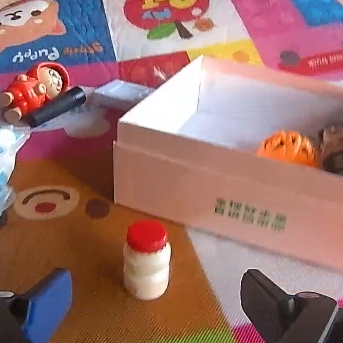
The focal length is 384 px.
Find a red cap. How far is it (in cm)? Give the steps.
Position in the image: (147, 235)
Opposite edges: (127, 236), (167, 236)
Size in the image = 167 - 127 = 40 px
True size: about 2.2 cm
Distance from the camera = focal length * true size / size in the image = 384 * 2.2 / 40 = 21.1 cm
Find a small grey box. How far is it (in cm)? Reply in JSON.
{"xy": [119, 92], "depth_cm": 43.7}
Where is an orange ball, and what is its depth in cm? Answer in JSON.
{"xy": [286, 149], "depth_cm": 33.2}
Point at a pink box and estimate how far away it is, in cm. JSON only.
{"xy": [252, 192], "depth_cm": 24.1}
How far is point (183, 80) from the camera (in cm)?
36.3
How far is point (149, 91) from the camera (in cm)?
44.0
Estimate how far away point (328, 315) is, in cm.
7.8
